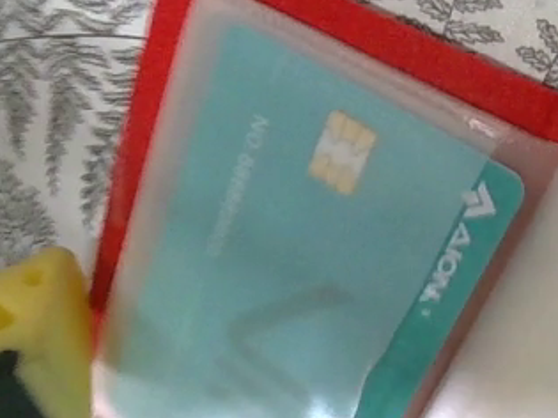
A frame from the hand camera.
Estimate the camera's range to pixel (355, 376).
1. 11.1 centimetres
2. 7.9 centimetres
1.
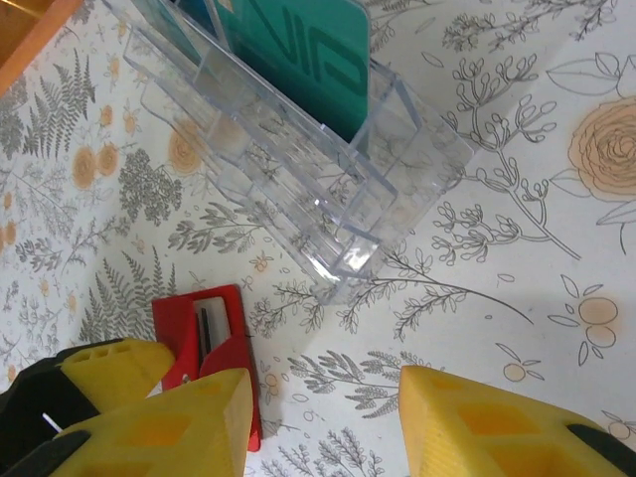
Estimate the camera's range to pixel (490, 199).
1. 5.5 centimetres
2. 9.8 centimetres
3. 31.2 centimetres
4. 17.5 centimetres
4.
